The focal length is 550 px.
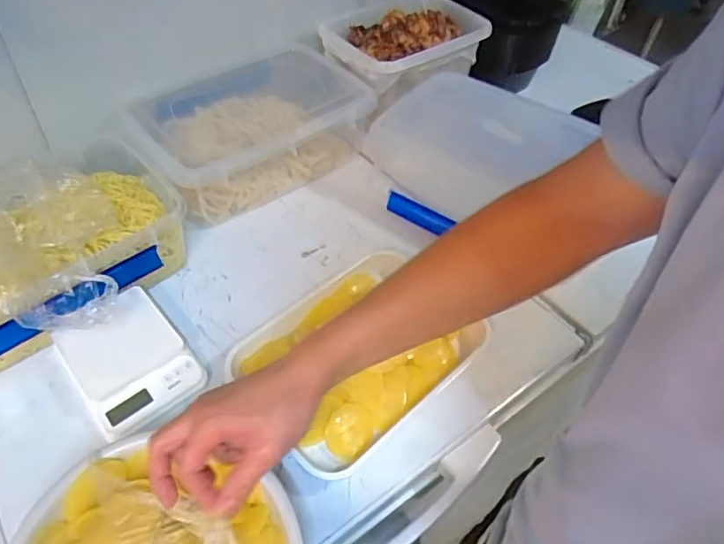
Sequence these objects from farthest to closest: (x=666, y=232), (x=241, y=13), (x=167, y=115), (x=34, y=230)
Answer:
(x=241, y=13) > (x=167, y=115) > (x=34, y=230) > (x=666, y=232)

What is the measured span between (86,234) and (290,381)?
394mm

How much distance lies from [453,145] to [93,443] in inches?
25.61

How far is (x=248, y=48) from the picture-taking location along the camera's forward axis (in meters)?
1.106

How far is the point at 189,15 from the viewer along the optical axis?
966 mm

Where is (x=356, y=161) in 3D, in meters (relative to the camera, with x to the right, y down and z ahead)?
(-0.012, -0.194, 0.963)

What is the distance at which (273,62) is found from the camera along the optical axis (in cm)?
94.9

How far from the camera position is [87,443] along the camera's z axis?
0.614 meters

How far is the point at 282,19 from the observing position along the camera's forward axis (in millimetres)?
1090

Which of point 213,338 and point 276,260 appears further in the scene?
point 276,260

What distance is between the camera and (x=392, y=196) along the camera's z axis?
35.18 inches

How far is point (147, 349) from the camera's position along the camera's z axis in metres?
0.663

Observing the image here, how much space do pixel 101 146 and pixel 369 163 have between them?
1.452 ft

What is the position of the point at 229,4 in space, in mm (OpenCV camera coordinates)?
(-249, -499, 995)

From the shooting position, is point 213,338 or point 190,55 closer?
point 213,338

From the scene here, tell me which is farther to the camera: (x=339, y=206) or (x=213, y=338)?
(x=339, y=206)

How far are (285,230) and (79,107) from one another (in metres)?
0.478

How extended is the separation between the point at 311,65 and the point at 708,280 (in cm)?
82.0

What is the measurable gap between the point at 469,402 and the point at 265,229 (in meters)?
0.393

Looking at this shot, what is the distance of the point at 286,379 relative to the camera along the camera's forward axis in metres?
0.413

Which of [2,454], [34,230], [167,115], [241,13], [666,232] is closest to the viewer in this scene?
[666,232]

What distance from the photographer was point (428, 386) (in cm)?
66.4

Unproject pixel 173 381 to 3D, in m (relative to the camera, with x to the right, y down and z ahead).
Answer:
(-0.228, 0.132, 0.647)
